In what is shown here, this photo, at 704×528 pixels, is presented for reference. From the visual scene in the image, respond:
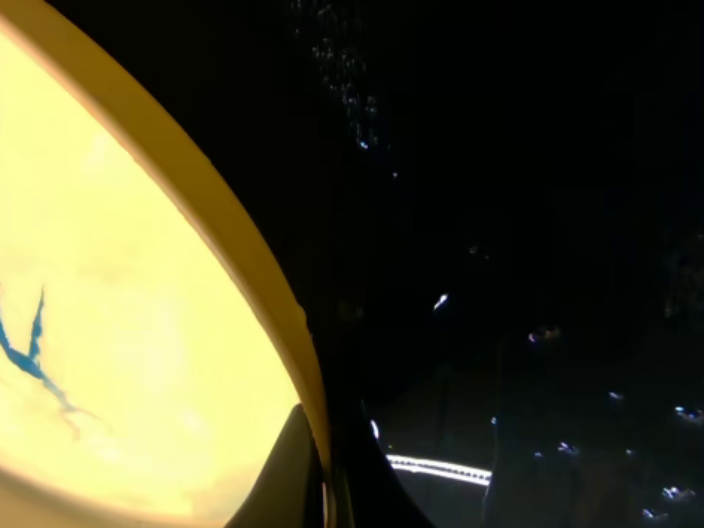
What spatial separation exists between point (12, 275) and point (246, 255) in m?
0.07

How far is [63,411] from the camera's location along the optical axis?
12.7 cm

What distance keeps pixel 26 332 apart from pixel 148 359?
36 millimetres

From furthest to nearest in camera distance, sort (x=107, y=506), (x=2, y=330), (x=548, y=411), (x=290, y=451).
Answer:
(x=107, y=506) > (x=2, y=330) > (x=548, y=411) > (x=290, y=451)

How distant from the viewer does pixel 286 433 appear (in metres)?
0.08

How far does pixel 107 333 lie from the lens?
0.10 m

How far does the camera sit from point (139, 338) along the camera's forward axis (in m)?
0.10

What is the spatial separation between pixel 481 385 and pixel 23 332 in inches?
4.27

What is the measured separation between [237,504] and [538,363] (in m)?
0.09

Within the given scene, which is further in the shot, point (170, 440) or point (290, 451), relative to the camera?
point (170, 440)

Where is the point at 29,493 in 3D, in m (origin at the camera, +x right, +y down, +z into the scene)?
(-0.107, 0.076, 0.151)

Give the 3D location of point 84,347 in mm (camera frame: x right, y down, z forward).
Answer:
(-64, 20, 110)

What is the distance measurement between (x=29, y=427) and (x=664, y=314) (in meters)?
0.16

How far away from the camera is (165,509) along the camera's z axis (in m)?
0.14

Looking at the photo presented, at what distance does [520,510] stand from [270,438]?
2.27 inches

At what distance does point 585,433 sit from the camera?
93 mm

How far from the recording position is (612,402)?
0.09m

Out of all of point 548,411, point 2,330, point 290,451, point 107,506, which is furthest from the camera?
point 107,506

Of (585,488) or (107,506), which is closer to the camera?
(585,488)

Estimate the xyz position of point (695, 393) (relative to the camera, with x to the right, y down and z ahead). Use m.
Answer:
(0.056, 0.021, 0.083)

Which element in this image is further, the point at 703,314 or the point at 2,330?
the point at 2,330

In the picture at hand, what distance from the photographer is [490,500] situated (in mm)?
110

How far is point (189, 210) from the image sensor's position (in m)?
0.07
